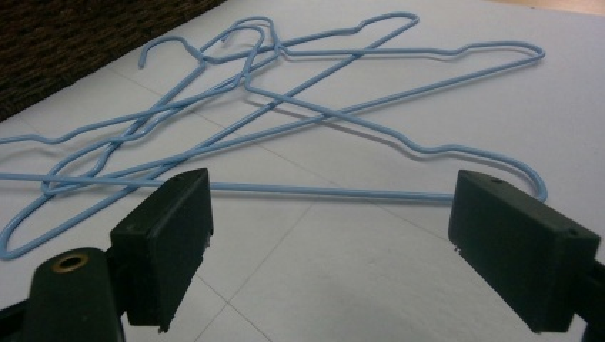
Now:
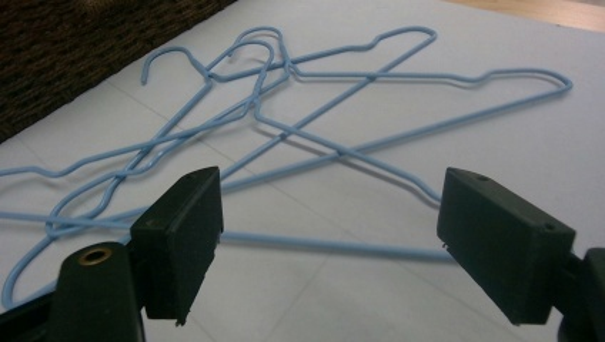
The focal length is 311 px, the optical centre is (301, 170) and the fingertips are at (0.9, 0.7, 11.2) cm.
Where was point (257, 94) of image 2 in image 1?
[247, 69]
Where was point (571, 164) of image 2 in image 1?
[545, 119]
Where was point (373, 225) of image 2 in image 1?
[356, 175]
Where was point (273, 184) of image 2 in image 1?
[261, 145]
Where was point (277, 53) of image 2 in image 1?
[268, 38]
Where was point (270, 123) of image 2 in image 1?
[261, 93]
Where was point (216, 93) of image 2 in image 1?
[209, 73]
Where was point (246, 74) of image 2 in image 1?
[238, 56]
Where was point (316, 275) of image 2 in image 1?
[300, 220]
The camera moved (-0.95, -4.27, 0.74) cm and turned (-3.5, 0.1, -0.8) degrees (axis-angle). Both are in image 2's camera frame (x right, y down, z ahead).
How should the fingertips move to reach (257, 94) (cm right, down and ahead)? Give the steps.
Same point in image 1: (247, 69)
Lens distortion: small
Corrected for the turn = (247, 69) rotated by (3.5, -0.1, 0.8) degrees = (247, 47)
Parallax in y = 47 - 94 = -47 px
Pixels from centre = 47 - 170 = -123 px
Depth = (focal length · move down - pixels from centre · move ahead) / parallax = (311 · (-4.27) - (-123) · 0.74) / (-47) = (-1327.97 - (-91.02)) / (-47) = -1236.95 / (-47) = 26.3 cm
Right of the camera = (x - centre x) · depth / focal length = (257 - 301) · 26.3 / 311 = -3.7 cm
Down from the camera = (y - centre y) · depth / focal length = (94 - 170) · 26.3 / 311 = -6.4 cm
From the fingertips = (right, down, depth) - fingertips = (-3.7, -6.4, 26.3) - (0.9, 0.7, 11.2) = (-4.6, -7.1, 15.1) cm
If I closed now, would that point be between the fingertips? no
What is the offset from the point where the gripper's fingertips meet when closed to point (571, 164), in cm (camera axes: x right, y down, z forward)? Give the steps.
Same point in image 1: (545, 119)
Lens distortion: small
Corrected for the turn = (545, 119) rotated by (3.5, -0.1, 0.8) degrees = (548, 103)
Parallax in y = 103 - 164 = -61 px
Pixels from centre = 103 - 170 = -67 px
Depth = (focal length · move down - pixels from centre · move ahead) / parallax = (311 · (-4.27) - (-67) · 0.74) / (-61) = (-1327.97 - (-49.58)) / (-61) = -1278.39 / (-61) = 21.0 cm
Right of the camera ≈ 18.4 cm
Down from the camera ≈ -0.4 cm
From the fingertips = (right, down, depth) - fingertips = (18.4, -0.4, 21.0) - (0.9, 0.7, 11.2) = (17.5, -1.1, 9.8) cm
If I closed now, would that point be between the fingertips? no
